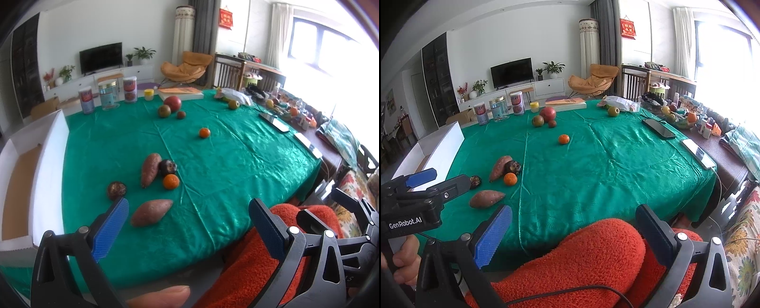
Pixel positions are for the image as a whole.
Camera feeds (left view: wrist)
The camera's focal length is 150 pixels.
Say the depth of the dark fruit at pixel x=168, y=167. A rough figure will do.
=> ~302 millimetres
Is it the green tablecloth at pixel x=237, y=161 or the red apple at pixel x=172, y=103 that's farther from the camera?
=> the red apple
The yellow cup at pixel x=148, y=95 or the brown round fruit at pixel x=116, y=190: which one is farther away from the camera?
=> the yellow cup
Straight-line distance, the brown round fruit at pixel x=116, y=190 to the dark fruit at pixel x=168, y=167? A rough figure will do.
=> ~116 millimetres
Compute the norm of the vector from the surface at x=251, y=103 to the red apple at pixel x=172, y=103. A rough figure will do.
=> ~425 millimetres
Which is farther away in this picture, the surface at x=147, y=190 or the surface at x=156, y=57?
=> the surface at x=156, y=57
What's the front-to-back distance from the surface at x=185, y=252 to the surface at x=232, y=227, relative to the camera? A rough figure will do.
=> ~36 millimetres
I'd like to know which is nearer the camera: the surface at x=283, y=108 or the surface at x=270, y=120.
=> the surface at x=270, y=120
